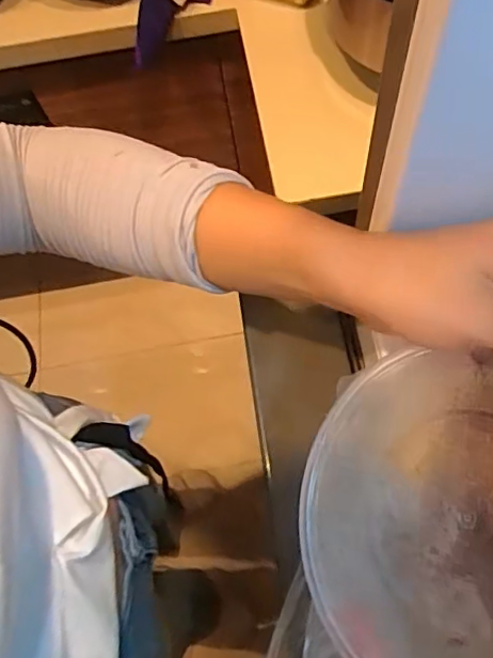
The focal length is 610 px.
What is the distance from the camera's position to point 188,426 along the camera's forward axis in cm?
142.8

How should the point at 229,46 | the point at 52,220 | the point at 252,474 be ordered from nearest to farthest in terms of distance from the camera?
the point at 52,220 → the point at 229,46 → the point at 252,474

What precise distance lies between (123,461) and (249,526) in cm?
93.0

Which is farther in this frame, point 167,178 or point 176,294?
point 176,294

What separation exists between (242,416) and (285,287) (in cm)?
116.0

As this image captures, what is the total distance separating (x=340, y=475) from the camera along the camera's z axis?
0.28 m

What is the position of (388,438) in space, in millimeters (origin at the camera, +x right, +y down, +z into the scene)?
(63, 47, 272)

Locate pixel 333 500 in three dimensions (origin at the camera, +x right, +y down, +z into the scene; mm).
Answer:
(39, 74, 275)

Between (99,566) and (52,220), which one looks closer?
(52,220)

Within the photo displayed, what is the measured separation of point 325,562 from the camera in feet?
0.88

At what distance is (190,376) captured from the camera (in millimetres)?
1483

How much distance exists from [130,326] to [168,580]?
66.6cm

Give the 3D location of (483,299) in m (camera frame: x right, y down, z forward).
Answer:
(0.090, -0.012, 0.225)

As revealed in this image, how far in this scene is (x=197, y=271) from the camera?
0.31m

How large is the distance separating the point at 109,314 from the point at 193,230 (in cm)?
129.3

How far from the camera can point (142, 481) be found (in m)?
0.51

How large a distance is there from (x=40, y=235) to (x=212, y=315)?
1174mm

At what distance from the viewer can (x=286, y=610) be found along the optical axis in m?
0.34

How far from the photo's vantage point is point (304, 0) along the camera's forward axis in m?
0.73

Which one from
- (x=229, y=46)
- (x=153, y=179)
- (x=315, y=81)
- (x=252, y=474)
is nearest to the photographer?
(x=153, y=179)

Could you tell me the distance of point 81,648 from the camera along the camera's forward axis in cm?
40.6

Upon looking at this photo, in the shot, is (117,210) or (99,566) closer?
(117,210)

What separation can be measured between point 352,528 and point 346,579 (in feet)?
0.07
